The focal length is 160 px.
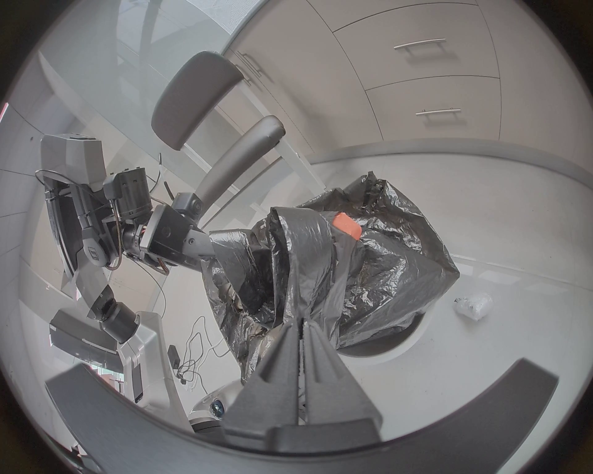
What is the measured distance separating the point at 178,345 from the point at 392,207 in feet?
5.00

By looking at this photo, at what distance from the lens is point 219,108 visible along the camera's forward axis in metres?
0.74

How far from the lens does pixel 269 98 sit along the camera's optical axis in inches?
23.08

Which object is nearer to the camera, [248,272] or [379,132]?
[248,272]

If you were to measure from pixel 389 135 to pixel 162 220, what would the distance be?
0.74 metres

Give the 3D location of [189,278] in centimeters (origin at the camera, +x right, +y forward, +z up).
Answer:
(-100.4, 131.0, -38.5)

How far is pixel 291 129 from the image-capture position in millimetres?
726

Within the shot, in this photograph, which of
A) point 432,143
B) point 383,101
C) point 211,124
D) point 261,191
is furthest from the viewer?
point 211,124

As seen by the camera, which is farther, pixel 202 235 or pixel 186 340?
pixel 186 340

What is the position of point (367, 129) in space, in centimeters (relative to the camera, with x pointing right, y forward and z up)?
(29.0, 54.1, 43.6)

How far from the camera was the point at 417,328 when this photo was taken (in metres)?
0.16

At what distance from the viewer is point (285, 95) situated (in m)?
0.55

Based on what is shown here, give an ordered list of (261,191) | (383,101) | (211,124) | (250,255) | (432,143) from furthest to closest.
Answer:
1. (211,124)
2. (432,143)
3. (383,101)
4. (261,191)
5. (250,255)

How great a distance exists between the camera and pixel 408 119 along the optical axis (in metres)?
0.41

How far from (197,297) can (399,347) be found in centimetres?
129.9

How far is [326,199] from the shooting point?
273 millimetres

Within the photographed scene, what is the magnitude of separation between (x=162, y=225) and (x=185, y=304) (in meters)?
1.41

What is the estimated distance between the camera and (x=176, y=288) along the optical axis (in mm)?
1417

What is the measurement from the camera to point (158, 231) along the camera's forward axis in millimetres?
118

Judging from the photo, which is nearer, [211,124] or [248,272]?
[248,272]

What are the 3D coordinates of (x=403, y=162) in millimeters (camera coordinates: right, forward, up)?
(465, 577, 324)

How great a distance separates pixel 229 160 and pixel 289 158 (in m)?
0.12

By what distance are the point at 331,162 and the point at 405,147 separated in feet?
1.39
